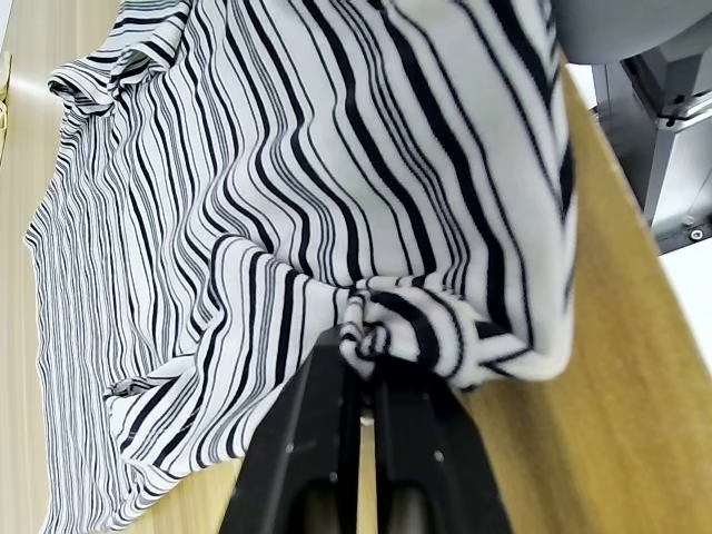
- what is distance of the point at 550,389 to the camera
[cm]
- Maybe 9.5 cm.
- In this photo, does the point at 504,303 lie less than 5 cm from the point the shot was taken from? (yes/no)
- No.
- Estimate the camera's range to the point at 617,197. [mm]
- 89 mm.
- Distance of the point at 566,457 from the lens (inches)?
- That's 3.6 in.
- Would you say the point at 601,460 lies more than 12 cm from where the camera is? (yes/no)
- No.
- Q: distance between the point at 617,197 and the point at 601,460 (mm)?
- My estimate is 69 mm.
